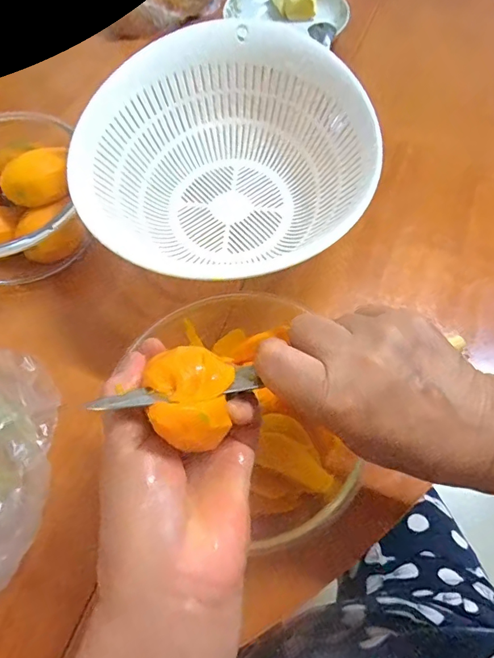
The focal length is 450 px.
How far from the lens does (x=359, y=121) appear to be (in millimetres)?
379

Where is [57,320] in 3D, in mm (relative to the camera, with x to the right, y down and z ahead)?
(-173, -8, 408)

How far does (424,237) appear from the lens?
1.424ft

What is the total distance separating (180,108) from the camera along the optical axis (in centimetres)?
44.5

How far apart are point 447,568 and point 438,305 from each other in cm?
31.5

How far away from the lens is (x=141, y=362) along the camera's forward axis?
0.230m

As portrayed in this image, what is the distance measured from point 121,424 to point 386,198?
36.9cm

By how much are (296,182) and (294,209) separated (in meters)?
0.032

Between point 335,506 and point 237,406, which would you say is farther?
point 335,506

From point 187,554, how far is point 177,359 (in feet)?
0.281

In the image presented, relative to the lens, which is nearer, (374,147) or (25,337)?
(374,147)

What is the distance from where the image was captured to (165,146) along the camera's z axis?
446 millimetres

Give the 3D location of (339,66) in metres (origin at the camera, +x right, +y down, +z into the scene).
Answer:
(0.082, -0.233, 0.396)

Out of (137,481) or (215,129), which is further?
(215,129)

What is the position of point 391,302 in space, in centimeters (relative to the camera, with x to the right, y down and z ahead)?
(12.7, -2.3, 39.4)

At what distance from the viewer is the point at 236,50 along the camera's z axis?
0.429 meters

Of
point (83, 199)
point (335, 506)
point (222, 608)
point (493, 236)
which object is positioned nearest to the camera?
point (222, 608)

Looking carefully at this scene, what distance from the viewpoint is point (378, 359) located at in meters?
0.210

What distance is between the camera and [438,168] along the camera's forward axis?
479 millimetres

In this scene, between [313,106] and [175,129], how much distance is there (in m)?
0.138

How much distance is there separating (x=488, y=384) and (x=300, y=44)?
35.1 centimetres

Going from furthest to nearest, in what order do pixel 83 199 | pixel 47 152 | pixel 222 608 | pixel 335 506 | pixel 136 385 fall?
pixel 47 152 → pixel 83 199 → pixel 335 506 → pixel 136 385 → pixel 222 608

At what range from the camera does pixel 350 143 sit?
1.286ft
